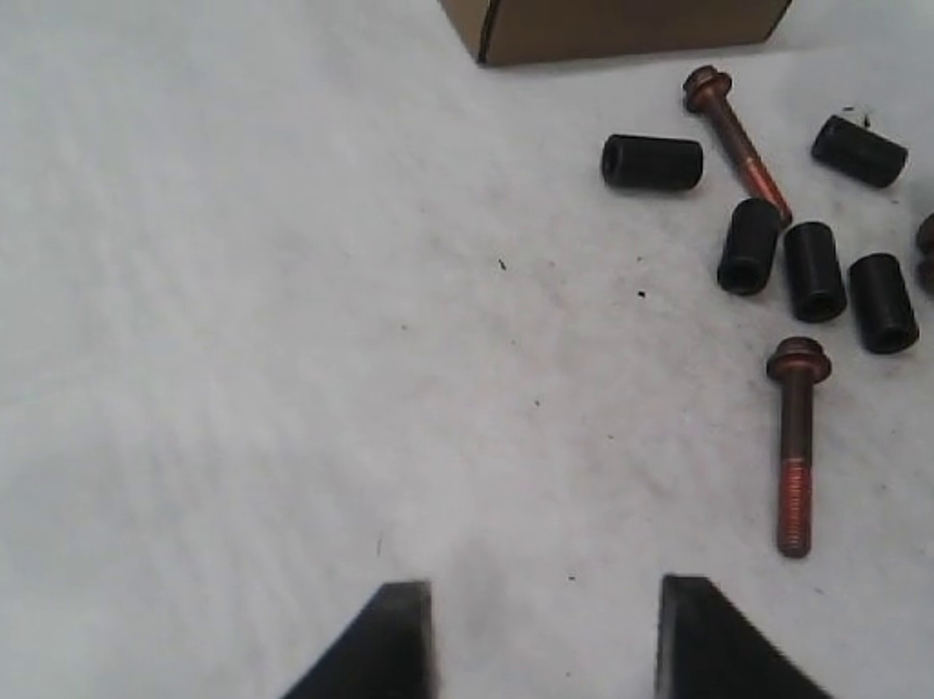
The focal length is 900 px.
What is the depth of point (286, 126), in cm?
29.5
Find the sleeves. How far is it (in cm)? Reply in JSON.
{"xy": [812, 270], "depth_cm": 31.5}
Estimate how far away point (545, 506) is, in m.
0.247
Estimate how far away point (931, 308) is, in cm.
34.1
